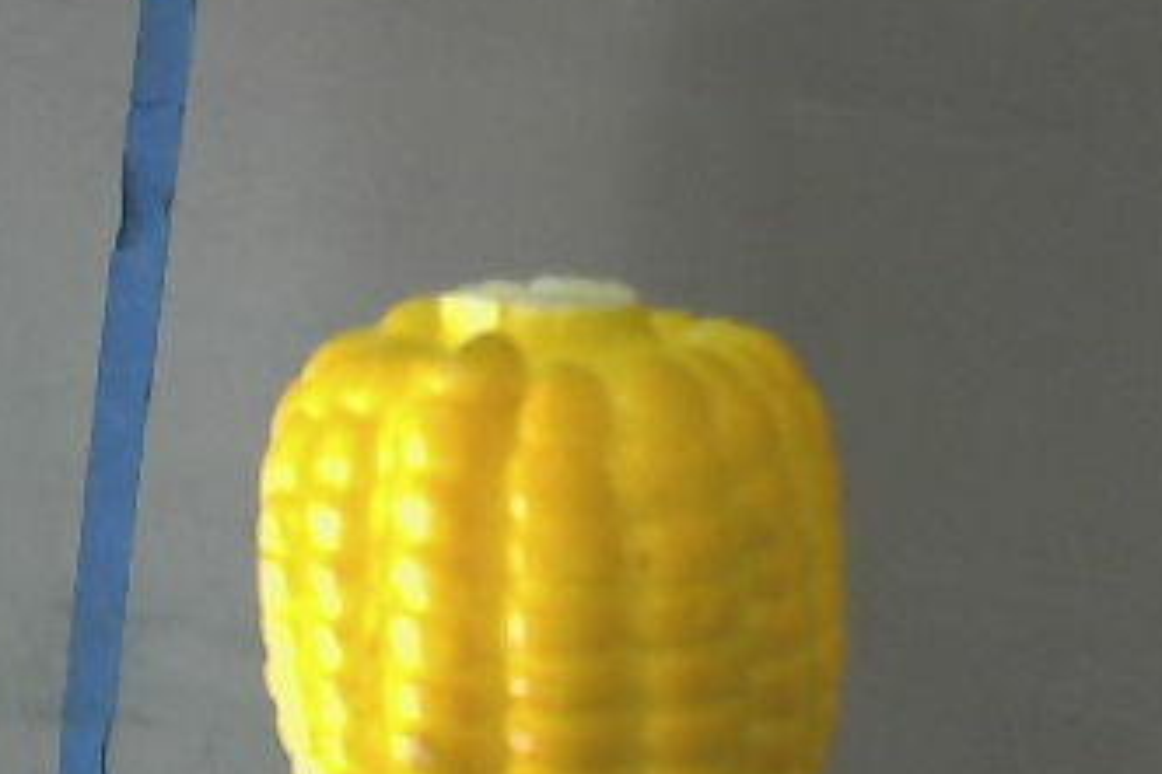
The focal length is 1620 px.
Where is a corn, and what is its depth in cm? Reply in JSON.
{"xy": [554, 597], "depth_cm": 12.0}
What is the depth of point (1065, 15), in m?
0.261
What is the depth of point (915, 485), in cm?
28.0
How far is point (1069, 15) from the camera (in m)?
0.261
